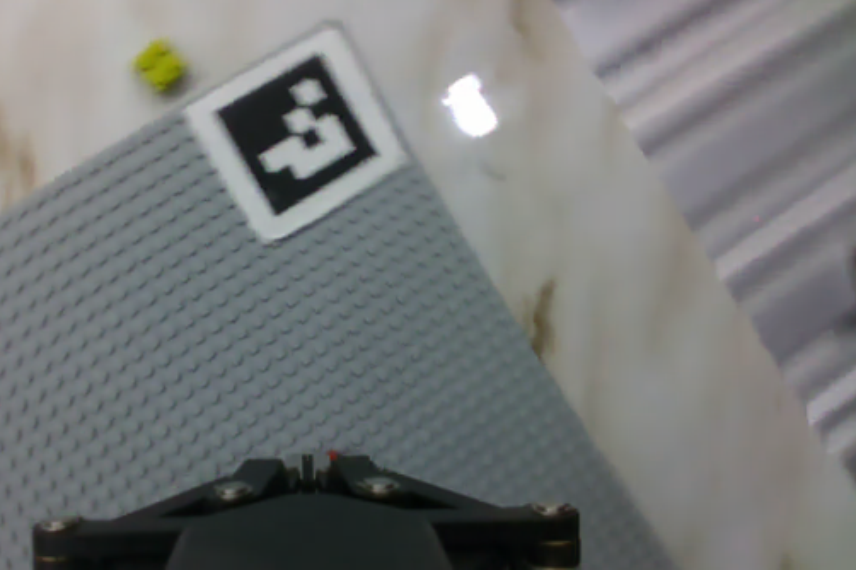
will need to grip the black-and-white corner marker, how wide is it
72 mm
If I'm looking through this camera, how far away is the black-and-white corner marker?
315 mm
